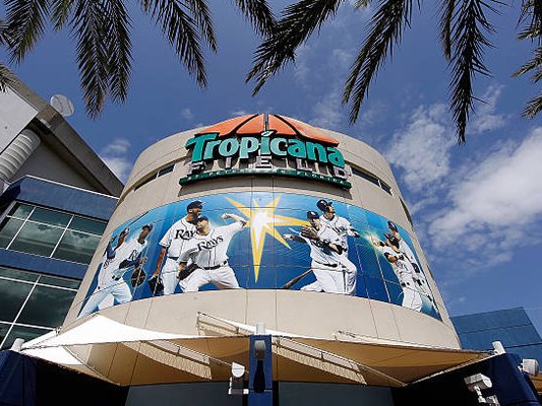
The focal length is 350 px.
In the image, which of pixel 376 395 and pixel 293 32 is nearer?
pixel 293 32

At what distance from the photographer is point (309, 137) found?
1456 centimetres

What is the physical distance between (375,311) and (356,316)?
708 mm

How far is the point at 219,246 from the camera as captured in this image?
10767 millimetres

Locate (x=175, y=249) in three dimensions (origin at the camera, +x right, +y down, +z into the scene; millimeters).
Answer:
(-3009, 1456, 10948)

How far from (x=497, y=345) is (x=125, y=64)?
9.95 metres

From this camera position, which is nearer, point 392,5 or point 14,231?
point 392,5

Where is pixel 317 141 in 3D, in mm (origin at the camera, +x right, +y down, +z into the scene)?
(1966, -2586, 14633)

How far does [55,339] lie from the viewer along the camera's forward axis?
7.53 meters

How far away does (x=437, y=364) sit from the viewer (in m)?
7.94

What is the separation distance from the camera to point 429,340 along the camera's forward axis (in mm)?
10231

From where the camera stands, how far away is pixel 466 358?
755 centimetres

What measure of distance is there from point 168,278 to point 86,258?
10361 millimetres

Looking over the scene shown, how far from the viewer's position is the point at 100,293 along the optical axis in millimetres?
11266

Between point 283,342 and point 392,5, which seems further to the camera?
point 283,342

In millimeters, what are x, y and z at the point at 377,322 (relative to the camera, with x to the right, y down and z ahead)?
(2967, 3319, 9685)

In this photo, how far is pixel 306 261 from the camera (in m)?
10.4

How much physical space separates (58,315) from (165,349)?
1053 centimetres

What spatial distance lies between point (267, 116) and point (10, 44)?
32.1ft

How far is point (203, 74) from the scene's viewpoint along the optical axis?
6.85m

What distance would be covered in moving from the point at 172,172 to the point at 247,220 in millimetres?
4877

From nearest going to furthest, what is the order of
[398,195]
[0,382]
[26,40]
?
[0,382] → [26,40] → [398,195]

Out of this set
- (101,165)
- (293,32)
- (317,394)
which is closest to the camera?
(293,32)
